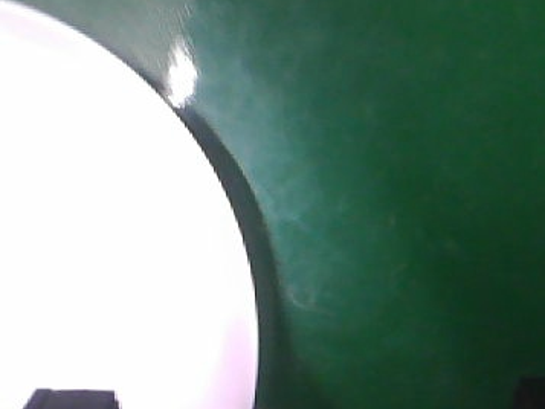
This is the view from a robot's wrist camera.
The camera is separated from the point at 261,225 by 21.4 centimetres.
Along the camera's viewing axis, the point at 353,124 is 21.2 centimetres out.
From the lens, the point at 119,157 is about 20.7 centimetres away.
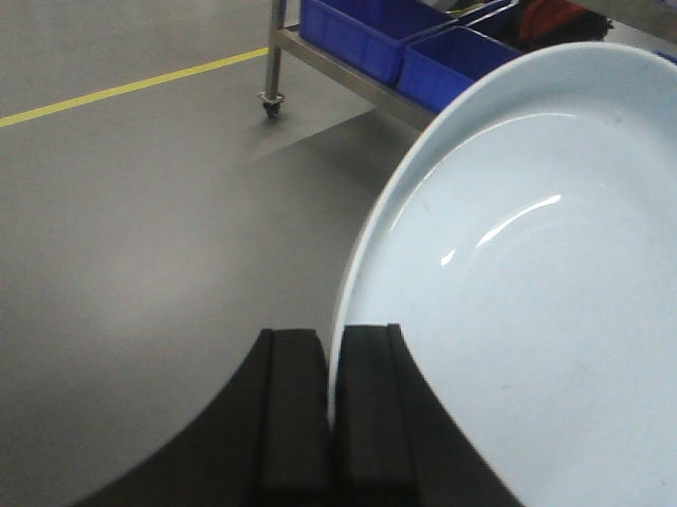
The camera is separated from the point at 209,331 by 137.8 centimetres.
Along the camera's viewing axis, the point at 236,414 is 8.4 centimetres out.
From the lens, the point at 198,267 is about 152.9 centimetres away.
